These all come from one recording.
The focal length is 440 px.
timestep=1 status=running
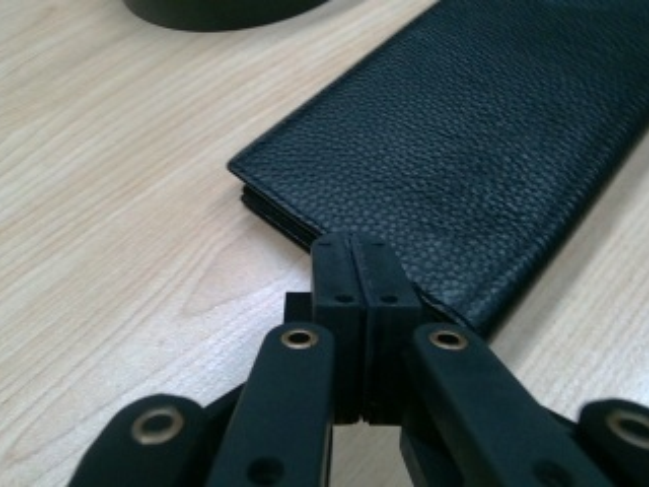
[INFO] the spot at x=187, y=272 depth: 6 inches
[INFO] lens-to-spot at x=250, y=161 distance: 6 inches
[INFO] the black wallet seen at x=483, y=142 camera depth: 6 inches
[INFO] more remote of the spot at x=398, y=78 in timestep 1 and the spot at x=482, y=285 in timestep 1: The spot at x=398, y=78 in timestep 1
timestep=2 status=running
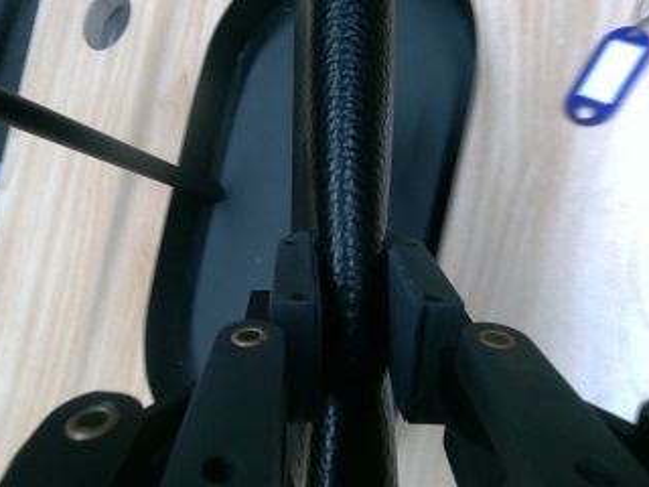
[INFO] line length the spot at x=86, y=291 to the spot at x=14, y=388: 4 inches
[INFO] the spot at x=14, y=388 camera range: 13 inches
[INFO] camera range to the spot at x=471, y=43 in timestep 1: 7 inches
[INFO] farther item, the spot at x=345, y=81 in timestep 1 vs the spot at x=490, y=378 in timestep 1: The spot at x=345, y=81 in timestep 1
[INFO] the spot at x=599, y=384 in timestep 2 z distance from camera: 8 inches
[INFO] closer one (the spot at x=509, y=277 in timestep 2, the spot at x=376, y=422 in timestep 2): The spot at x=376, y=422 in timestep 2
